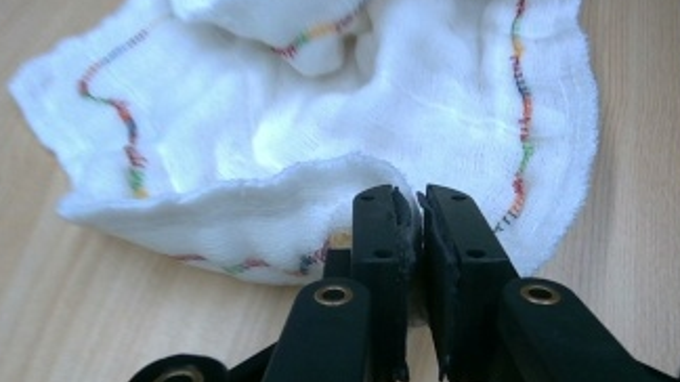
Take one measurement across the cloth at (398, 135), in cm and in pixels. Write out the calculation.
True size ≈ 23.2 cm
Edges: (36, 135), (597, 135)
Apparent size = 597 − 36 = 561 px
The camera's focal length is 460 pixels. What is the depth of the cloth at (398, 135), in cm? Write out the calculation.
Distance = focal length × true size ÷ apparent size = 460 × 23.2 ÷ 561 = 19.0 cm
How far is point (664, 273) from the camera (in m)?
0.153
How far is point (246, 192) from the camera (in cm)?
12.7
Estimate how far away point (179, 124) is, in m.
0.197
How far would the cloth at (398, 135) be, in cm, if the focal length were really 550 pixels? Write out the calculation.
Distance = focal length × true size ÷ apparent size = 550 × 23.2 ÷ 561 = 22.7 cm
